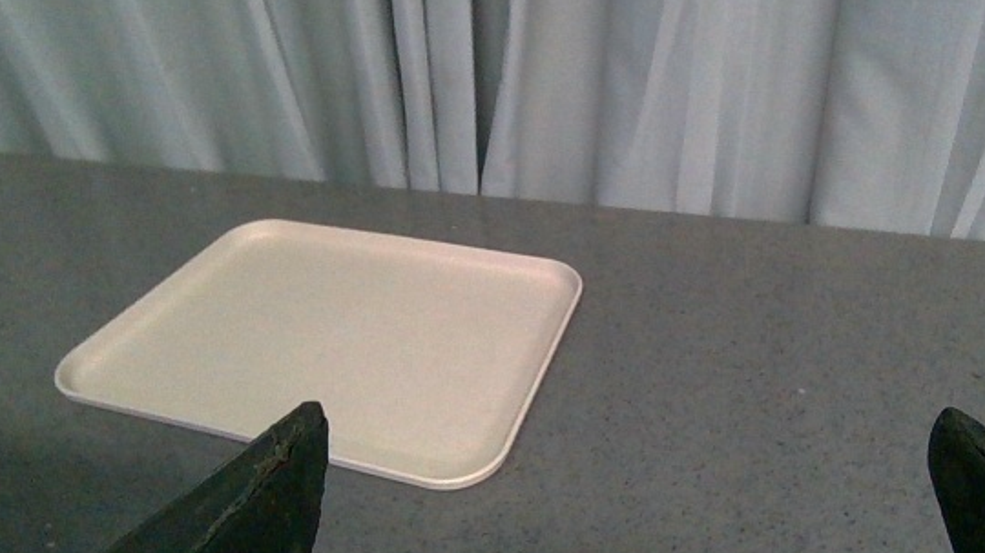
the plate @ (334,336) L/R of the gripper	left
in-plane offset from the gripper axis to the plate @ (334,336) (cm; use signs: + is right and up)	(-17, -23)
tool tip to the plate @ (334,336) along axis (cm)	34
